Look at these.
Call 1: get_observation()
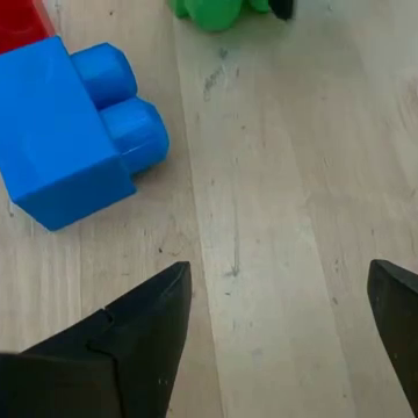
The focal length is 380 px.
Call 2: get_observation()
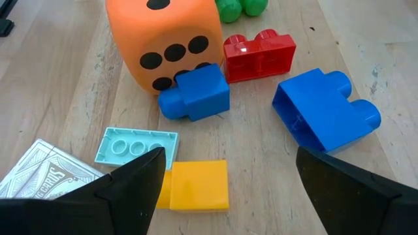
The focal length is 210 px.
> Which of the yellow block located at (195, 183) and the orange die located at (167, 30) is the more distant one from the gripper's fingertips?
orange die
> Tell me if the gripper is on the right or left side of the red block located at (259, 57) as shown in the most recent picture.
left
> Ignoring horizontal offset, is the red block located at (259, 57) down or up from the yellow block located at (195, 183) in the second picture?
up
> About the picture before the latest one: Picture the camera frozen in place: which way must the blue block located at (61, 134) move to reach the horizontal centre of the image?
right
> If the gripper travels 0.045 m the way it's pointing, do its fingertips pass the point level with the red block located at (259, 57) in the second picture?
nope
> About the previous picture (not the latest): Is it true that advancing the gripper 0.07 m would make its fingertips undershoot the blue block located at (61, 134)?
nope
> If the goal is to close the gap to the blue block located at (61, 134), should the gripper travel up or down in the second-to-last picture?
up
